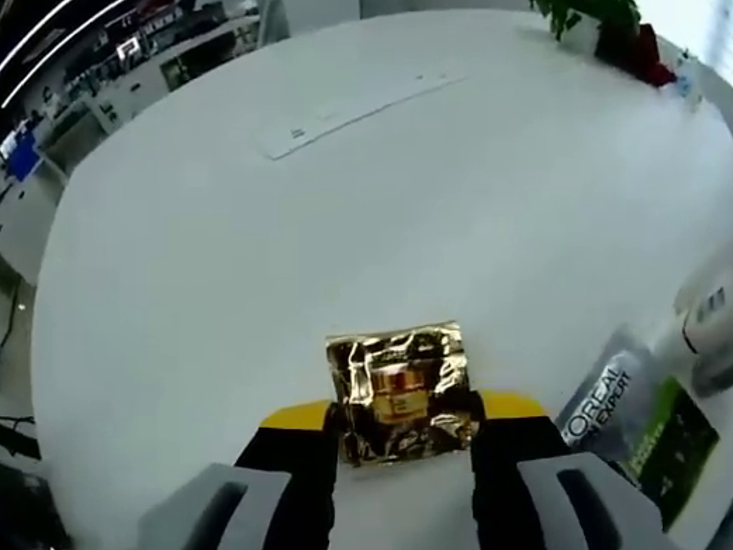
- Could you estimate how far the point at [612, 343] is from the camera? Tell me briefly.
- In this image, the depth of the point at [612, 343] is roughly 14.1cm.
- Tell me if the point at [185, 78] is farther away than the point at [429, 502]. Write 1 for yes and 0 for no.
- 1
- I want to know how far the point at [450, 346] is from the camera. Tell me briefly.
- The estimated depth of the point at [450, 346] from the camera is 12.1cm.
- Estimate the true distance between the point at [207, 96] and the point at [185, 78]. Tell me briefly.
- The point at [207, 96] and the point at [185, 78] are 243.5cm apart.
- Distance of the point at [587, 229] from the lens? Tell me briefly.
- In this image, the depth of the point at [587, 229] is roughly 19.0cm.
